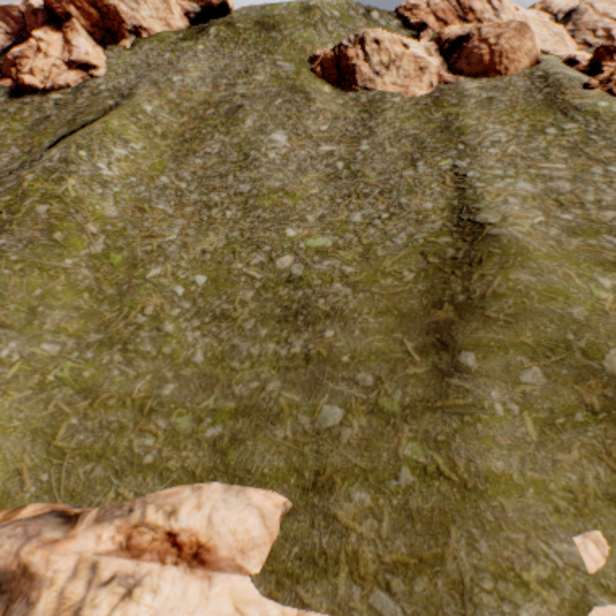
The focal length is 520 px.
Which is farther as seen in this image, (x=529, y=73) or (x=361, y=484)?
(x=529, y=73)

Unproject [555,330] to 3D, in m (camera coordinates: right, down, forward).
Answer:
(11.17, 0.89, 23.36)

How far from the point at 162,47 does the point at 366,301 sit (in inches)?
2234

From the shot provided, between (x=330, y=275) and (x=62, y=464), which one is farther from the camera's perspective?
(x=330, y=275)

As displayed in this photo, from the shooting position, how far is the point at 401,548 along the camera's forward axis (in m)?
18.1

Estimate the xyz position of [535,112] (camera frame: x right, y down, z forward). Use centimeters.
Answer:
(1909, -1646, 4093)

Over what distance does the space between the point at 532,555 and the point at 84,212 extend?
35.2 m

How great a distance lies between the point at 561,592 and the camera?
1615 cm

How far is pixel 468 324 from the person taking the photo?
25108 millimetres

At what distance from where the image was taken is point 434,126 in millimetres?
43387

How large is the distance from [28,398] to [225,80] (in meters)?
45.0

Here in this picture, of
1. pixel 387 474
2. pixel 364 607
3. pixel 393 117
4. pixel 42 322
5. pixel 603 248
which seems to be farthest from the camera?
pixel 393 117

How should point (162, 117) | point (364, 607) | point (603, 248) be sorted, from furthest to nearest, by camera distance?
point (162, 117), point (603, 248), point (364, 607)

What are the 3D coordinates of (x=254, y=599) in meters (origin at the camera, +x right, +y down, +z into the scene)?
(-1.70, 9.25, 18.30)

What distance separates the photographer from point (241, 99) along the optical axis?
54015 mm

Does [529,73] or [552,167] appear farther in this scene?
[529,73]

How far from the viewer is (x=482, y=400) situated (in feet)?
71.5

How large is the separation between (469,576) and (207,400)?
14.3 m

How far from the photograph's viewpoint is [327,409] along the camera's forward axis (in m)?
23.9

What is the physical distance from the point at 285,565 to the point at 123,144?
130 feet

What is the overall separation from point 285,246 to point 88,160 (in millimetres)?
20505

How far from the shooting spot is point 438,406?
21.9m

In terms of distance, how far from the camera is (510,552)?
17214mm
